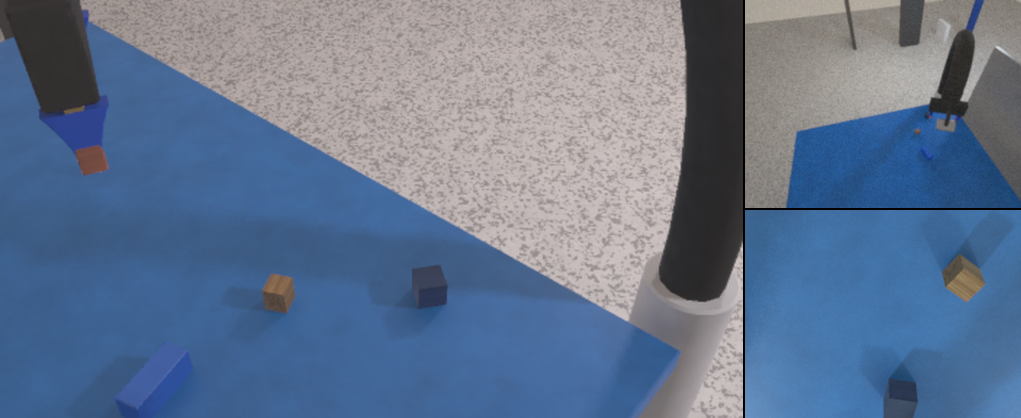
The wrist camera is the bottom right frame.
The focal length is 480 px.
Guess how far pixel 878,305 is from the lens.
around 17.4 in

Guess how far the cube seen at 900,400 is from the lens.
around 18.5 in

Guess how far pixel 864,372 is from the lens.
around 19.2 in

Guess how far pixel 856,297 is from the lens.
around 17.2 in

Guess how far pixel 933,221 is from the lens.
around 15.6 in

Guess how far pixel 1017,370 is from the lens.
around 19.1 in

